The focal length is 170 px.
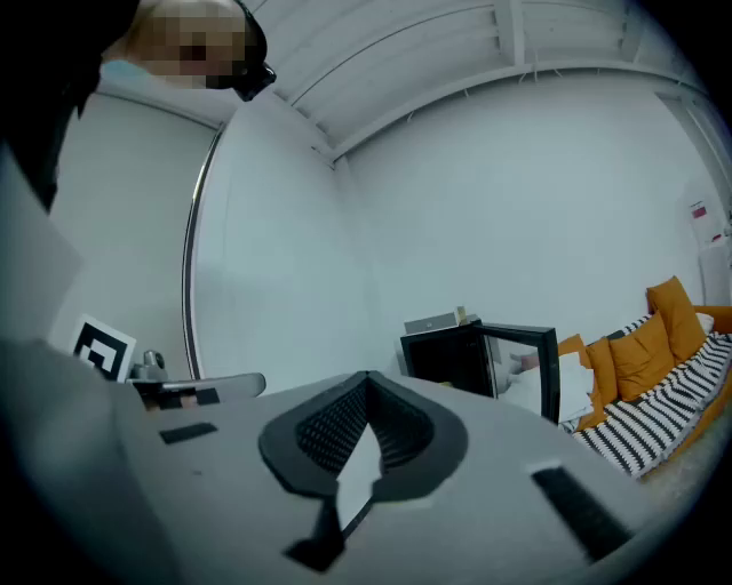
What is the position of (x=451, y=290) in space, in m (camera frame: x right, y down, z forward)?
(0.517, 0.005, 1.005)

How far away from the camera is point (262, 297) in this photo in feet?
2.069

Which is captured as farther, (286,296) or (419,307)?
(419,307)

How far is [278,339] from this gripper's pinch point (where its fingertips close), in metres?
0.651

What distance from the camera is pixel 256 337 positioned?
0.563 meters

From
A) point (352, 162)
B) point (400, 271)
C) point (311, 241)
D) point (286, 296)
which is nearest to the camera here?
point (286, 296)

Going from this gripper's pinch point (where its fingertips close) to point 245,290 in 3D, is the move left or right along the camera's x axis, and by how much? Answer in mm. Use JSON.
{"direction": "left", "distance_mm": 456}

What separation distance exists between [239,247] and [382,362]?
113.6 centimetres

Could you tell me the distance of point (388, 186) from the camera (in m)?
1.241

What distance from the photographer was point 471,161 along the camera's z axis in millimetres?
915

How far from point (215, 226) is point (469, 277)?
128.6 cm

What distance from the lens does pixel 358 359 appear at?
39.97 inches

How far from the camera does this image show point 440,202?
1038 millimetres

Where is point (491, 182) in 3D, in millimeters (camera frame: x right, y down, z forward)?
(795, -694, 862)

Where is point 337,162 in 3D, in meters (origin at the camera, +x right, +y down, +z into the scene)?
(-0.292, -1.262, 1.471)

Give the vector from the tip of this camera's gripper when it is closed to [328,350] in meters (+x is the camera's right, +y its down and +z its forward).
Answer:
(-0.191, 0.256, 0.740)

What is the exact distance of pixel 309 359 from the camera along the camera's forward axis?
730 millimetres

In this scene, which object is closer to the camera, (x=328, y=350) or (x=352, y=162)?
(x=328, y=350)

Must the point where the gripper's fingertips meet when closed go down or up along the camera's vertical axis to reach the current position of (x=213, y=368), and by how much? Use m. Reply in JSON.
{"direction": "down", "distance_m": 0.191}

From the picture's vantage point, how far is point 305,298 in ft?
2.699

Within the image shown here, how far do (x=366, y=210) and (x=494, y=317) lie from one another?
1.198 m

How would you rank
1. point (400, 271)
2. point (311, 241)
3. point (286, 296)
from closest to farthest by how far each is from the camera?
1. point (286, 296)
2. point (311, 241)
3. point (400, 271)

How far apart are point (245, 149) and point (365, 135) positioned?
1.066 metres

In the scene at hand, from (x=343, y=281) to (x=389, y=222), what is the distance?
56.3 cm

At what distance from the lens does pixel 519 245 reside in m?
0.794

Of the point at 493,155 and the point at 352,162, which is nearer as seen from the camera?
the point at 493,155

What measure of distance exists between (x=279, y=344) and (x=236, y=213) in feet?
1.940
